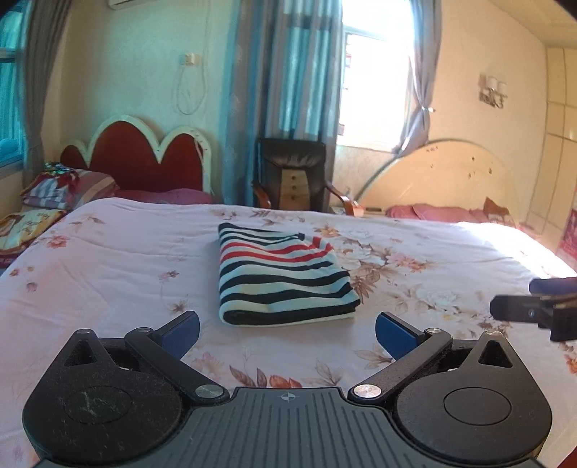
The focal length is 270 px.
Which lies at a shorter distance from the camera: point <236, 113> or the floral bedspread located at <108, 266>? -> the floral bedspread located at <108, 266>
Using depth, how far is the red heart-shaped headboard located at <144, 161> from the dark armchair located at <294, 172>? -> roughly 1.11 m
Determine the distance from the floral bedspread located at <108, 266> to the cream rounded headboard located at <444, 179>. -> roughly 2.34 m
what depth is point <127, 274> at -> roughly 0.45 m
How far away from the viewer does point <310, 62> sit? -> roughly 1.48 m
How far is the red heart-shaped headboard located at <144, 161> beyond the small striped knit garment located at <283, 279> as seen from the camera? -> roughly 1.29 m
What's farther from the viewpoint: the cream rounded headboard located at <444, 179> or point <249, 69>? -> the cream rounded headboard located at <444, 179>
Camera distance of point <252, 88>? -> roughly 1.54 m
